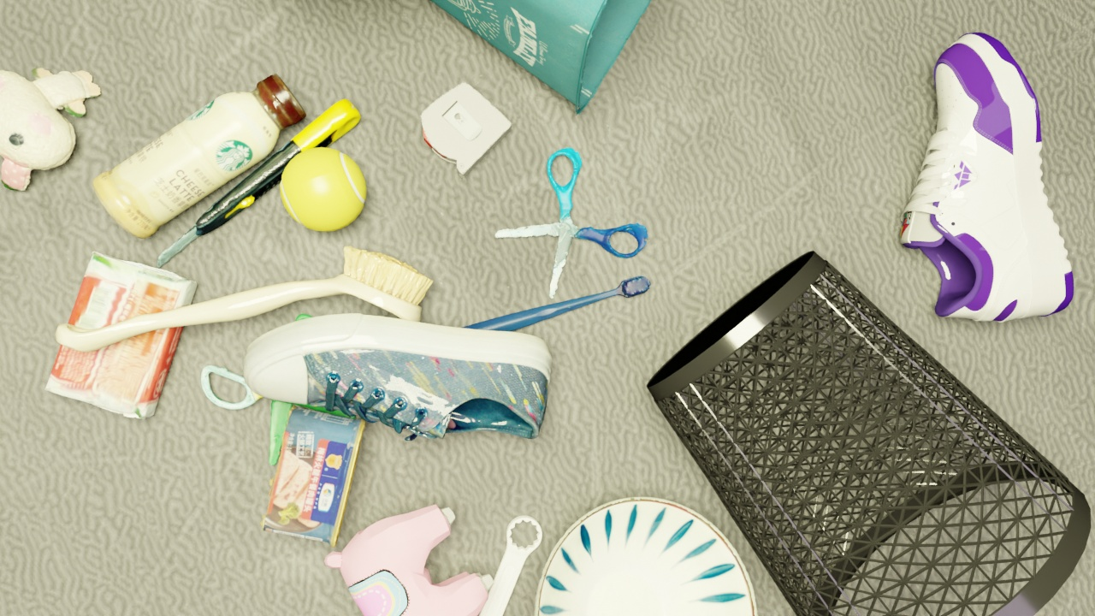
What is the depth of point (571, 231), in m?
0.65
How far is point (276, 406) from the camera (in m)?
0.63
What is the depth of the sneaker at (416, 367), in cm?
59.2
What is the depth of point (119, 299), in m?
0.59
